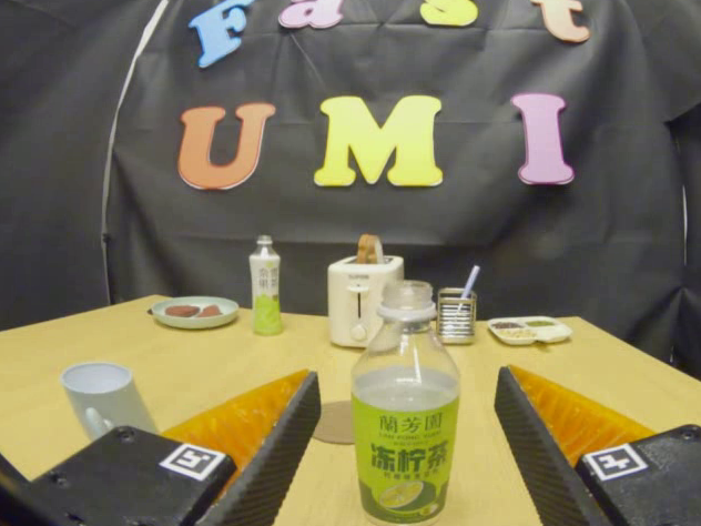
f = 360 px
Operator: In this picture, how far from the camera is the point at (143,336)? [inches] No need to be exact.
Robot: It's roughly 23 inches from the lens.
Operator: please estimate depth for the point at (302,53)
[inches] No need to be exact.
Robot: Roughly 33 inches from the viewpoint.
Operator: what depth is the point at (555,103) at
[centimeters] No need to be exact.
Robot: 68 centimeters.
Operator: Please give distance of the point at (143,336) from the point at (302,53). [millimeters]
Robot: I'd say 894 millimeters.
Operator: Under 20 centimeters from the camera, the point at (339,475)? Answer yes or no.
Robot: No
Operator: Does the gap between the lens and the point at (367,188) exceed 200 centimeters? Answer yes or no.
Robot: No
